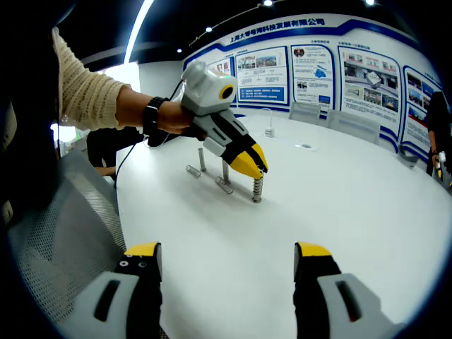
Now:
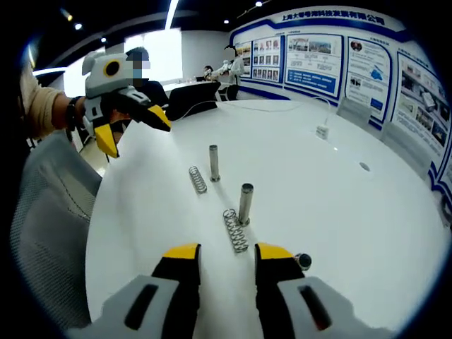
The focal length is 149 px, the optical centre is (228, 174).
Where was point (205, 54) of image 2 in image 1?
[162, 85]
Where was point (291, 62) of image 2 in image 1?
[241, 81]
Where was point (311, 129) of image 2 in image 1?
[261, 133]
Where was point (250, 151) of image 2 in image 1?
hidden
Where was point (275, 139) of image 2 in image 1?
hidden
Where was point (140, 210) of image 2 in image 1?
[161, 193]
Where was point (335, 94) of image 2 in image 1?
[285, 102]
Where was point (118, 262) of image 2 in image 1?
[155, 221]
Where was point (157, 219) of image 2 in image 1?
[175, 193]
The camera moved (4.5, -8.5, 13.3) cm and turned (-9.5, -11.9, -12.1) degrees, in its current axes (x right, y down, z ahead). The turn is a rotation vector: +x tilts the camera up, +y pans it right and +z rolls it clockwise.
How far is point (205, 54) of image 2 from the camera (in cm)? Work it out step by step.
Same point in image 1: (162, 85)
Lens distortion: too large to triangulate
Depth ≈ 320.8 cm
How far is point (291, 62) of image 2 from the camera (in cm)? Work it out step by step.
Same point in image 1: (241, 81)
Lens distortion: too large to triangulate
Depth ≈ 187.4 cm
